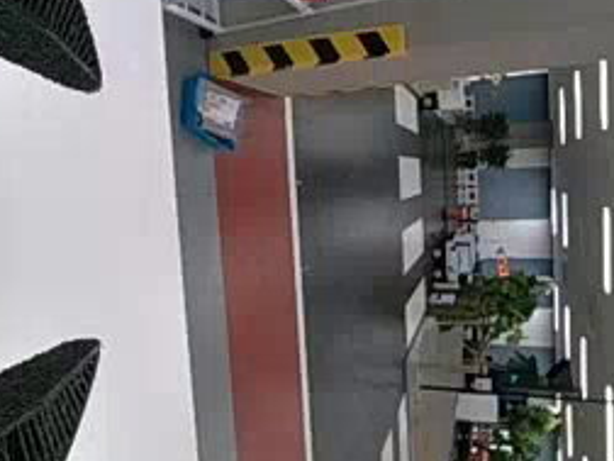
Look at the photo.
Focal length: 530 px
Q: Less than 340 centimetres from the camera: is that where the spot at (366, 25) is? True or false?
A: true
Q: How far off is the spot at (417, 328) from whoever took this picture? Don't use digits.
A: seven hundred seventy-one centimetres
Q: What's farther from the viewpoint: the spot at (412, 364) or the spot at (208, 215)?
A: the spot at (412, 364)
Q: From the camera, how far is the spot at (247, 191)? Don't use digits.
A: two hundred forty-eight centimetres
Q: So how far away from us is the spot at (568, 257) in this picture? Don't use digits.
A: nine hundred ten centimetres
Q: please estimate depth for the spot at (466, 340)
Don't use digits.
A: nine hundred forty-seven centimetres
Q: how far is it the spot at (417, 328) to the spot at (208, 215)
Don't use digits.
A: six hundred ten centimetres
